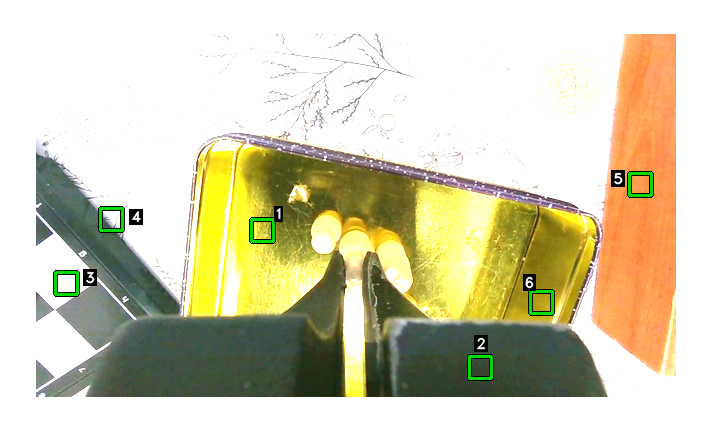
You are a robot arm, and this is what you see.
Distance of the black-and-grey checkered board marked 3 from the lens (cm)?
17.5 centimeters.
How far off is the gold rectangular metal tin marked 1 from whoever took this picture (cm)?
18.3 centimeters.
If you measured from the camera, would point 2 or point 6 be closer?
Point 2.
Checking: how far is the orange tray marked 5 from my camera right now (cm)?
16.2 centimeters.
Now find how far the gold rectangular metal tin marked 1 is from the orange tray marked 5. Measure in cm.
19.8 centimeters.
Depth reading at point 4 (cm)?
18.4 centimeters.
